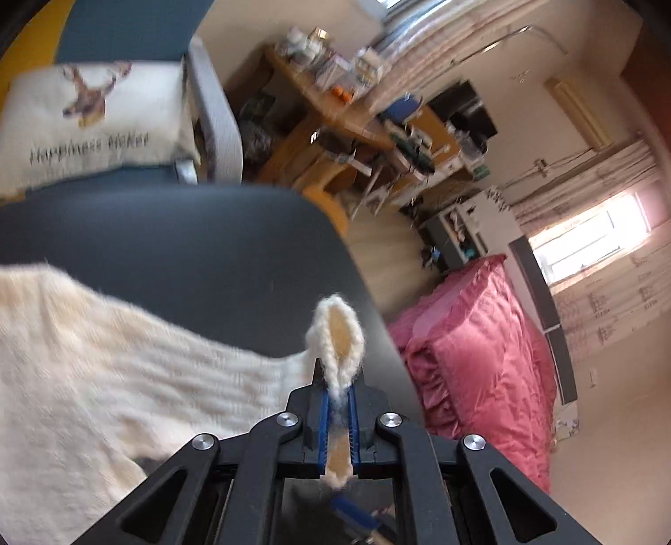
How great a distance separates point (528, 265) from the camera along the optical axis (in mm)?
2042

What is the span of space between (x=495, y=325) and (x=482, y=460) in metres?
1.106

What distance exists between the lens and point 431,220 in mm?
2296

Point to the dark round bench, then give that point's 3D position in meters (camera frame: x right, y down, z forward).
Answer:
(182,244), at (-0.177, -0.036, 0.278)

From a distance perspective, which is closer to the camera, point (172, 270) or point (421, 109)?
point (172, 270)

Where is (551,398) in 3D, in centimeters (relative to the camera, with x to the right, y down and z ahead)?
(191.3, 106.0, 162.7)

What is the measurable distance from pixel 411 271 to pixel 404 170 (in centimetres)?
78.1

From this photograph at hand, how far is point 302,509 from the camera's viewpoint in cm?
21.0

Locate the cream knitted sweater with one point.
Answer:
(93,380)

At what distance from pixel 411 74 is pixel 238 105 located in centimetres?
81.2

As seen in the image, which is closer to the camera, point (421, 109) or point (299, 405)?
point (299, 405)

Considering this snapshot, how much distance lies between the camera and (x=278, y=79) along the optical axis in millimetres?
924

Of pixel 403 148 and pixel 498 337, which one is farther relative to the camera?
pixel 403 148

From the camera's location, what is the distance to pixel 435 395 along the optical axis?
2.225 ft

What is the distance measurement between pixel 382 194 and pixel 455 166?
771 mm

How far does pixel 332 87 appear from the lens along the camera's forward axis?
86.6 centimetres

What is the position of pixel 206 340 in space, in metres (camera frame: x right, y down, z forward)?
(-0.132, 0.068, 0.250)

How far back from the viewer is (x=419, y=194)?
232.4 centimetres

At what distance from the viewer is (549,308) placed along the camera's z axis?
6.373 ft
